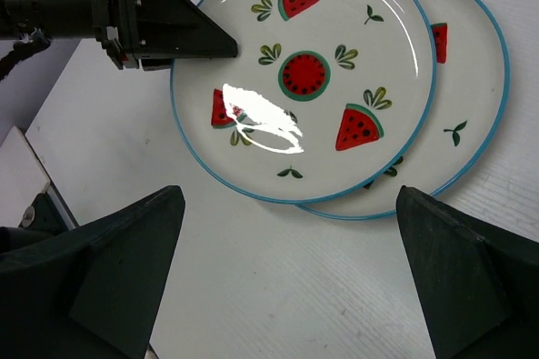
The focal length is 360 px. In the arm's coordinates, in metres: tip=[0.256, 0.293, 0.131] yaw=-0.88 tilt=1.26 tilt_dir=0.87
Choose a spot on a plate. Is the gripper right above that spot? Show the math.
Plate: at (300, 120)
Going straight down, the gripper lands at: (378, 228)
Offset right in the image ≈ -0.043 m
Offset up in the image ≈ 0.080 m
Image right, in the arm's axes = (cos(yaw), sin(yaw)) = (cos(-0.88), sin(-0.88)) = (0.637, -0.771)
Image up, in the arm's axes = (-sin(yaw), cos(yaw)) = (0.771, 0.637)
Move = offset right × image right + offset up × image up = -0.043 × (0.637, -0.771) + 0.080 × (0.771, 0.637) = (0.034, 0.084) m
Goal = tip + move = (0.256, 0.293) + (0.034, 0.084) = (0.290, 0.377) m
Length of the move = √(0.034² + 0.084²) = 0.091 m
Lined up (within 0.02 m)? 0.091 ≥ 0.02, so no
